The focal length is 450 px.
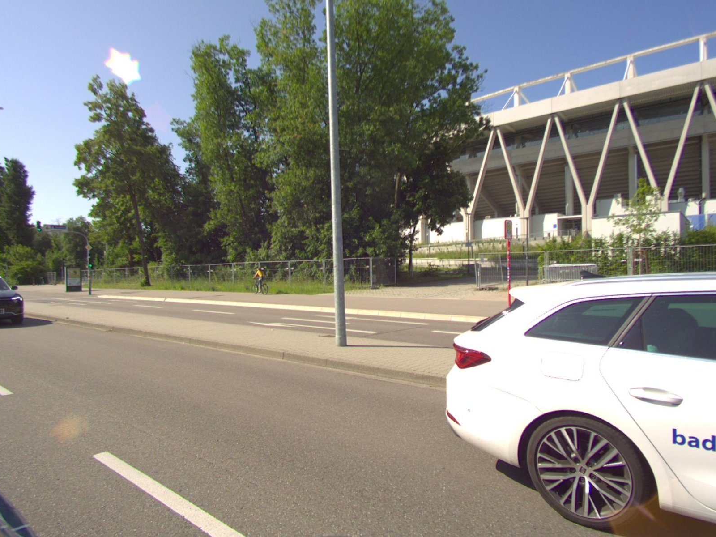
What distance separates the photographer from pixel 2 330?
1301cm

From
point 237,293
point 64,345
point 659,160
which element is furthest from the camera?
point 659,160

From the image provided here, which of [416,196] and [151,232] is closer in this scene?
[416,196]

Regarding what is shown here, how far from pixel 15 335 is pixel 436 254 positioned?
58.4m

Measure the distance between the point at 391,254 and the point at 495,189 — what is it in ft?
181

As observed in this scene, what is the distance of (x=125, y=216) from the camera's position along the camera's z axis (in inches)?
2030

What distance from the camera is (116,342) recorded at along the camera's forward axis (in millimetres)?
9950

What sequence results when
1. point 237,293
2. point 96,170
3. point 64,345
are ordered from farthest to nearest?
1. point 96,170
2. point 237,293
3. point 64,345

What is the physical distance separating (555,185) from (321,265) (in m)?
57.5

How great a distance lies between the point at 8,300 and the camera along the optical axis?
14.6m

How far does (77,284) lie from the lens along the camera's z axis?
43.2m

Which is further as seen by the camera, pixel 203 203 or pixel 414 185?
pixel 414 185

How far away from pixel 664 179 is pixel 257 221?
204ft

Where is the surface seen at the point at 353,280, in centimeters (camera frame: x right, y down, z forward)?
(-36, 80, 3103)

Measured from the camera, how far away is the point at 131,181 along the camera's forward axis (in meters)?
45.5

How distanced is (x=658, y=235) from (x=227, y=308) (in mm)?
23606

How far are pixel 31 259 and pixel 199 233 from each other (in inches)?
2180

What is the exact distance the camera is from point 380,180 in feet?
107

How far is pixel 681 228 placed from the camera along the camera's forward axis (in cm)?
2565

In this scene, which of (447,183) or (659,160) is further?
(659,160)

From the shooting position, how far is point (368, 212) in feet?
114

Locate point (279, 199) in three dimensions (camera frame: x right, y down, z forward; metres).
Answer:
(-5.91, -5.03, 33.21)

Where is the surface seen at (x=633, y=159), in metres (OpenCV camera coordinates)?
(38.31, -14.83, 63.91)
